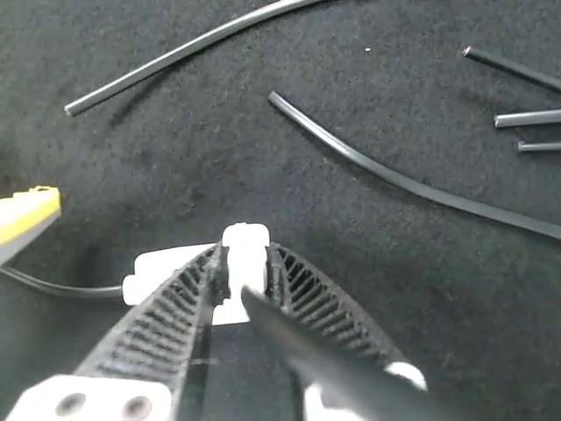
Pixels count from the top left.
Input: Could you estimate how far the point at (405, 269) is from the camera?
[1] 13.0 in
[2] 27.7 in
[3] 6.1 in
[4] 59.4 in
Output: 3
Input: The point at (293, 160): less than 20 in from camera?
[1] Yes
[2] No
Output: 1
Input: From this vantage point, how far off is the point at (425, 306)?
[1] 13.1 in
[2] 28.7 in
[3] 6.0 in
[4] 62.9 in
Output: 3
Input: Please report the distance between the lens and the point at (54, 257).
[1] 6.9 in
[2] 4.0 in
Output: 1
